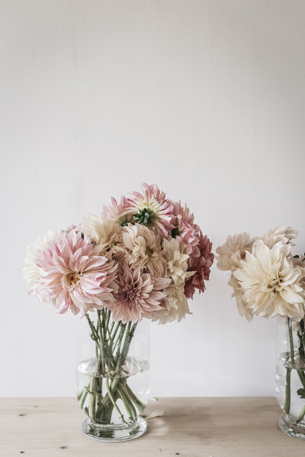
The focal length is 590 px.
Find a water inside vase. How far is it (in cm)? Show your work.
Location: (119, 388)
Opposite edges: (77, 395), (149, 385)
Span in the image = sqrt((149 - 77)^2 + (395 - 385)^2) = 73 px
Actual span: about 13.6 cm
Distance from the camera = focal length * actual span / span in the image = 590 * 13.6 / 73 = 109.9 cm
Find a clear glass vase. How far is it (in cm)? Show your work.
Location: (112, 376)
Opposite edges: (109, 311), (114, 441)
Span in the image = sqrt((114 - 109)^2 + (441 - 311)^2) = 130 px
Actual span: about 24.1 cm
Distance from the camera = focal length * actual span / span in the image = 590 * 24.1 / 130 = 109.4 cm
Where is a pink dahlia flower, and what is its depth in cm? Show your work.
Location: (76, 275)
Opposite edges: (48, 242), (103, 305)
Span in the image = sqrt((103 - 48)^2 + (305 - 242)^2) = 84 px
Actual span: about 14.0 cm
Distance from the camera = focal length * actual span / span in the image = 590 * 14.0 / 84 = 98.3 cm
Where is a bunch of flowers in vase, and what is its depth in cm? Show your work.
Location: (121, 293)
Opposite edges: (95, 438), (144, 183)
Span in the image = sqrt((144 - 95)^2 + (438 - 183)^2) = 260 px
Actual span: about 46.0 cm
Distance from the camera = focal length * actual span / span in the image = 590 * 46.0 / 260 = 104.4 cm
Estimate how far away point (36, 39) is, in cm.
127.1
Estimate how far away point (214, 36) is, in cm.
127.3
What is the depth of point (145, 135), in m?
1.282
